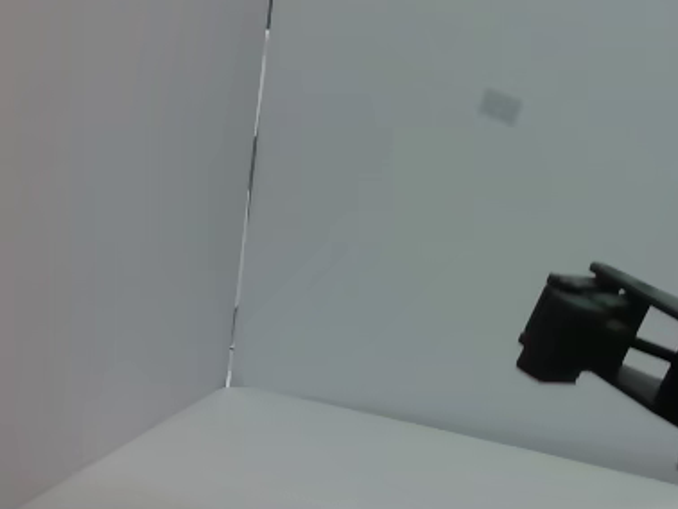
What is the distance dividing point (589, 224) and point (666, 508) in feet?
0.707

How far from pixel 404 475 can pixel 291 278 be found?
213 mm

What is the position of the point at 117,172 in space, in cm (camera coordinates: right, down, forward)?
(-14.4, -5.3, 71.3)

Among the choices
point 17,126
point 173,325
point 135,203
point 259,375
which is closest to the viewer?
point 17,126

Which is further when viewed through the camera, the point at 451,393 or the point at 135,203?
the point at 451,393

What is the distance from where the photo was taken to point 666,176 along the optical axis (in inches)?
32.59

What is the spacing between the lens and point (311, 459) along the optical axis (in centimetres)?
79.5

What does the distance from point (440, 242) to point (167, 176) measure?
233 millimetres

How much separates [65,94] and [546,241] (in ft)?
1.307

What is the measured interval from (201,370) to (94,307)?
195 mm

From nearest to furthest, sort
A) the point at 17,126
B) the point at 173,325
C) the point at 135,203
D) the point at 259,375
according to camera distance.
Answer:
the point at 17,126, the point at 135,203, the point at 173,325, the point at 259,375

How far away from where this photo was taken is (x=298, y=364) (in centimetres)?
93.1

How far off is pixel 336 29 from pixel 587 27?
7.92 inches

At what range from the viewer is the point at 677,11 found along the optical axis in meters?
0.813

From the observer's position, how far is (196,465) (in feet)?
2.502

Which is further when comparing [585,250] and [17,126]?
[585,250]

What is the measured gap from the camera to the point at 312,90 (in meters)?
0.901

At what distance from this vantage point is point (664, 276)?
0.835 metres

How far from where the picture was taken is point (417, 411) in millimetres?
904

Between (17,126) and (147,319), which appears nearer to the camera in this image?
(17,126)

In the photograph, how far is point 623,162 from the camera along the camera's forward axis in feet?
2.740

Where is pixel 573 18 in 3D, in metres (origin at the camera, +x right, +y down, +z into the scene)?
(0.180, -0.181, 0.835)

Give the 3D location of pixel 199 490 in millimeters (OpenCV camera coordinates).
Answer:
(-91, 154, 722)
